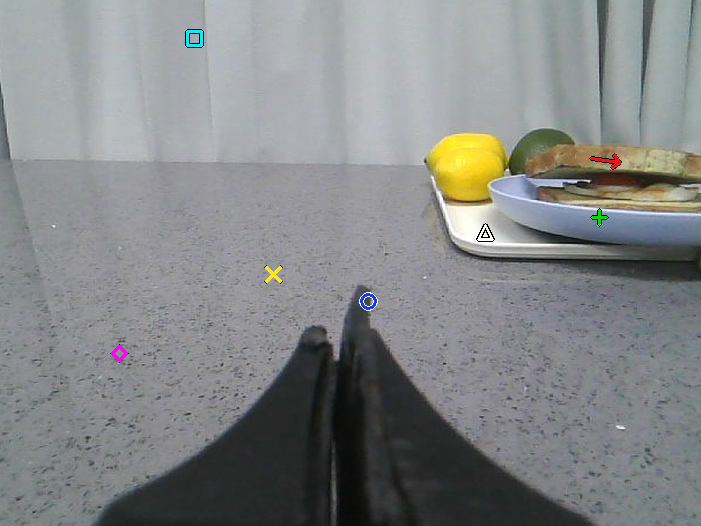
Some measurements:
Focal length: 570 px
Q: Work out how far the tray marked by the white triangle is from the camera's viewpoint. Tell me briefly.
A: 50.1 centimetres.
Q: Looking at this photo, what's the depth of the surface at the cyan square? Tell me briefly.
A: 71.8 centimetres, roughly.
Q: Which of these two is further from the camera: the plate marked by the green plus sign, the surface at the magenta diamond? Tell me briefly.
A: Probably the plate marked by the green plus sign.
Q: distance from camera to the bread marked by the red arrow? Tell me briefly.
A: Around 45.1 centimetres.
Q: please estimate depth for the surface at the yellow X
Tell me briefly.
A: Its depth is about 42.2 centimetres.
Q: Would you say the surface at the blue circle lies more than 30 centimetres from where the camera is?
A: no
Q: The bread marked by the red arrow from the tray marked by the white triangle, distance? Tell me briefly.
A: I'd say 11.9 centimetres.
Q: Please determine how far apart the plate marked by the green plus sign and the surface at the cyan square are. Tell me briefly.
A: I get 55.2 centimetres.
